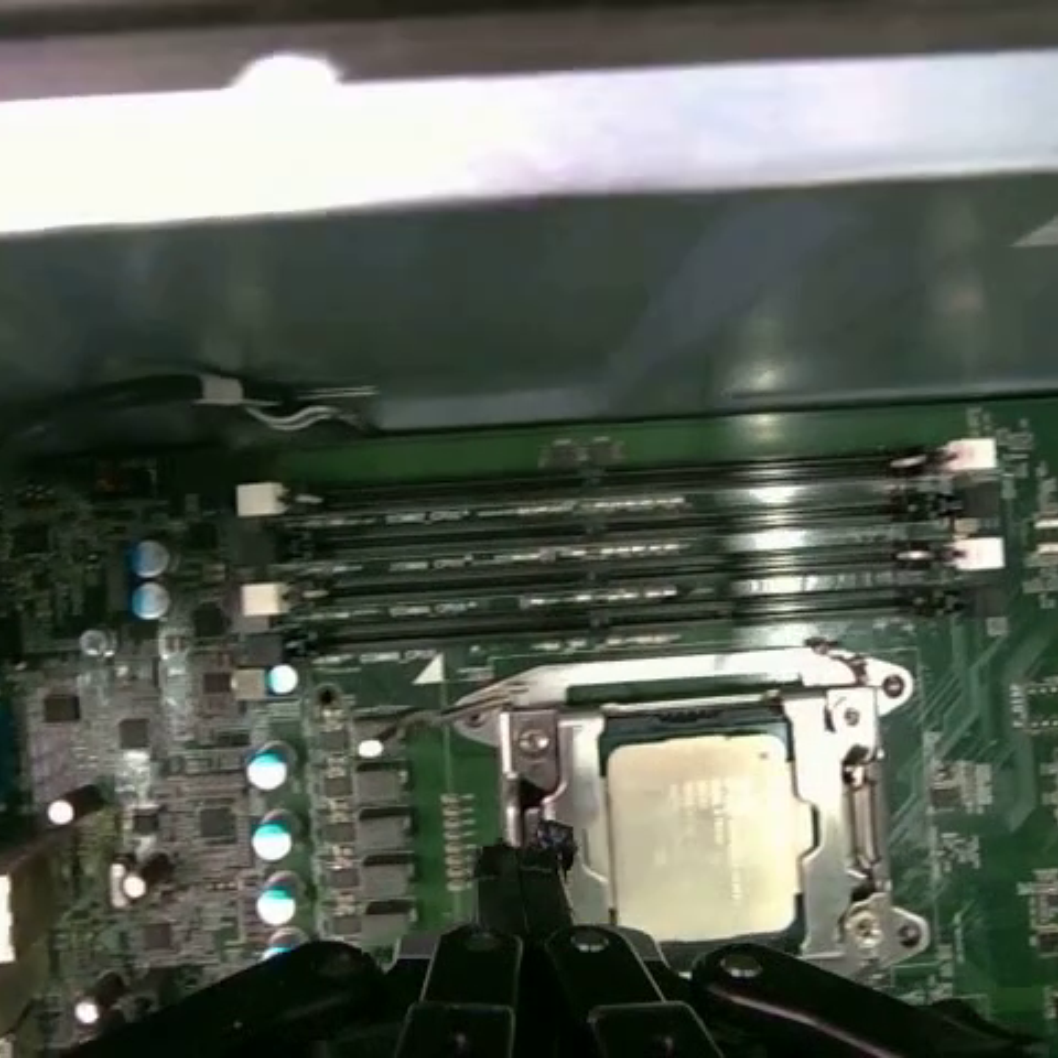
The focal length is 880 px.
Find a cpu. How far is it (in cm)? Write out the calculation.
Pixel: (699, 827)
Edge pixels: (609, 841), (812, 832)
Size in the image = sqrt((812 - 609)^2 + (841 - 832)^2) = 203 px
True size ≈ 4.5 cm
Depth = focal length * true size / size in the image = 880 * 4.5 / 203 = 19.5 cm
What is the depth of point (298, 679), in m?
0.196
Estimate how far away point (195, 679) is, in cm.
19.5
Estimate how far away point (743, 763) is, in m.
0.189
